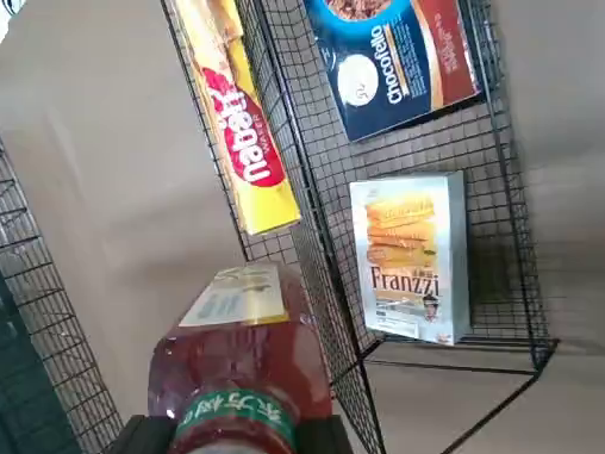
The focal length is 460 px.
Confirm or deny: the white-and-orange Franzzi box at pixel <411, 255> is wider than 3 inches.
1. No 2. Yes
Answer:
2
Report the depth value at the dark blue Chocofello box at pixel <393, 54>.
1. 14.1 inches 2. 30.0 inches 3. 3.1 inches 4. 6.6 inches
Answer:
1
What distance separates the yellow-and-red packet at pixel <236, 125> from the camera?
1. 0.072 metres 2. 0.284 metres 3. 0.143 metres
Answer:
2
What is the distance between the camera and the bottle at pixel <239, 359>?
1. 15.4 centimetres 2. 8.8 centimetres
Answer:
1
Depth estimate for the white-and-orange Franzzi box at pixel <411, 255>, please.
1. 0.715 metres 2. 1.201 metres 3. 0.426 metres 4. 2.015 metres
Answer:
3
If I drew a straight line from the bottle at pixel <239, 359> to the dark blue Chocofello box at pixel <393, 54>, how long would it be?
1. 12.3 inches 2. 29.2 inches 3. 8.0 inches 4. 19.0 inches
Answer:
1
